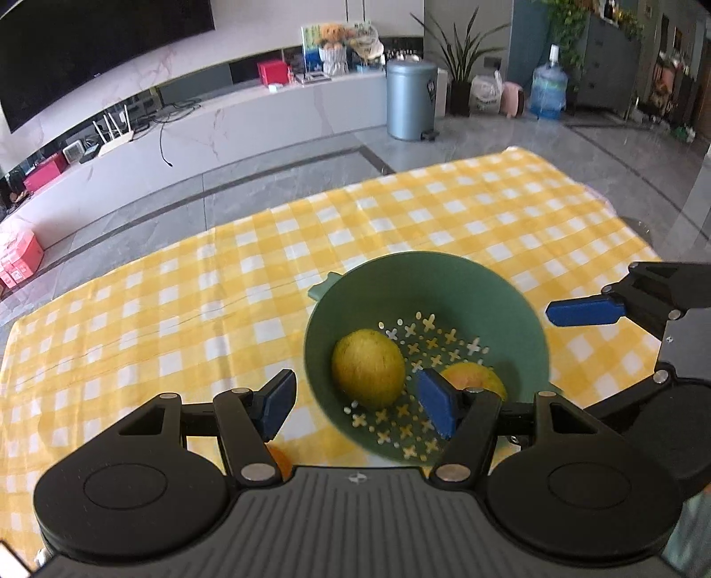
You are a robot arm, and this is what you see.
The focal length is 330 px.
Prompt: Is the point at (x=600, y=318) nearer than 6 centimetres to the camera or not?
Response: no

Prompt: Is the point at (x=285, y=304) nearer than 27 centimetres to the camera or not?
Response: no

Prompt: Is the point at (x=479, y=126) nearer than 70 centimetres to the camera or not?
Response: no

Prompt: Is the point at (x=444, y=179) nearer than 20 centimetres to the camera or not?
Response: no

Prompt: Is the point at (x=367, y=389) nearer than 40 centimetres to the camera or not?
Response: yes

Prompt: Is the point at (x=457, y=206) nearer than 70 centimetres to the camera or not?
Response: yes

